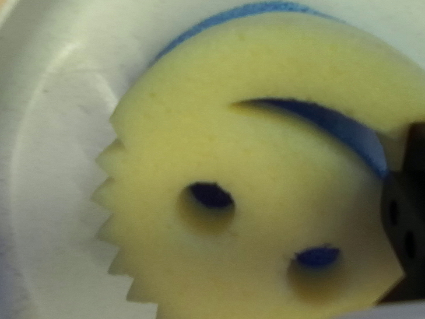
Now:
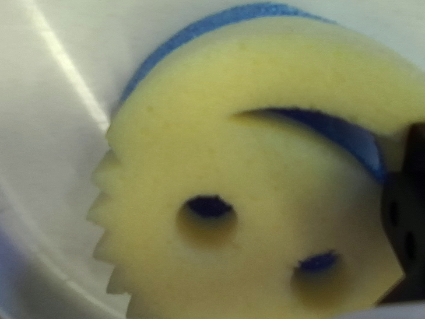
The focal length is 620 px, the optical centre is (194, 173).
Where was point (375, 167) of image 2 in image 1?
moved
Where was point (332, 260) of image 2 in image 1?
moved
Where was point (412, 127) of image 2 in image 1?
on the gripper
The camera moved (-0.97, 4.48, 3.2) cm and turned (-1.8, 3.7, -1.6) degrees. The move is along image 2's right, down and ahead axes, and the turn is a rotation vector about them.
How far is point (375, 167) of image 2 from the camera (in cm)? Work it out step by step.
In image 1: it moved, so can't triangulate
Depth ≈ 15.7 cm
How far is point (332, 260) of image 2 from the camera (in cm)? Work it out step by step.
In image 1: it moved, so can't triangulate
Depth ≈ 17.1 cm
